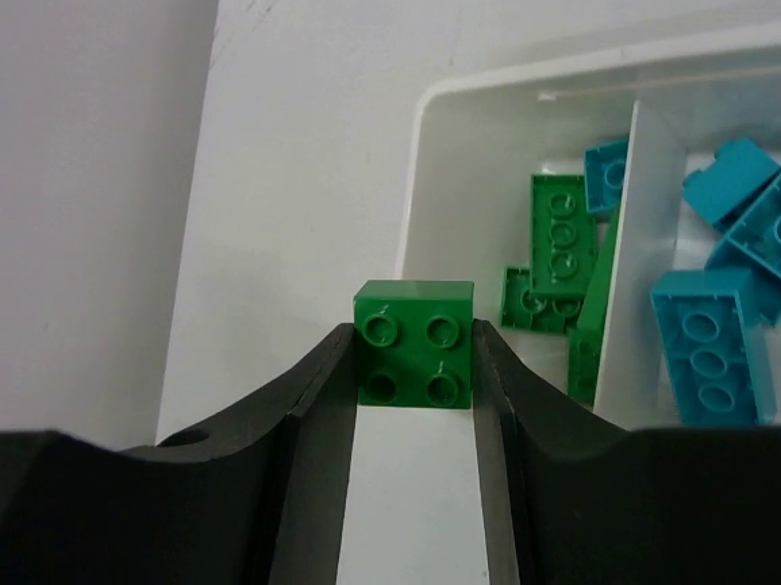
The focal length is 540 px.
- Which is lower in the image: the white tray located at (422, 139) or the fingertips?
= the fingertips
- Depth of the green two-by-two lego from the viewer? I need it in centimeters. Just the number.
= 14.0
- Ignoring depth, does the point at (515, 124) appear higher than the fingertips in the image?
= yes
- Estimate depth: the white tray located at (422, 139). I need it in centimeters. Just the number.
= 23.6
